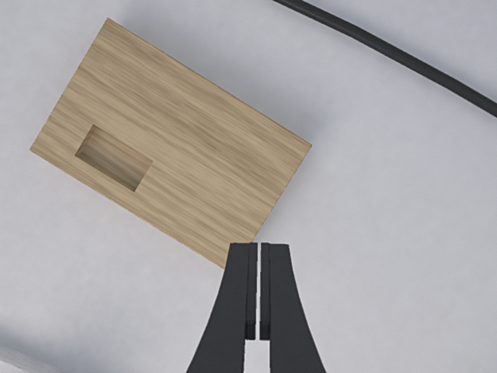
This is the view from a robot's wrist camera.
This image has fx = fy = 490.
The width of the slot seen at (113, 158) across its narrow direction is 1.5 centimeters.
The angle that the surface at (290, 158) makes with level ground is 0 degrees.
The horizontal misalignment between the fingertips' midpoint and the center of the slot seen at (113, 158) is 6.2 centimeters.
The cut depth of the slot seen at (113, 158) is 0.6 centimeters.
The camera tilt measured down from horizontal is 87 degrees.
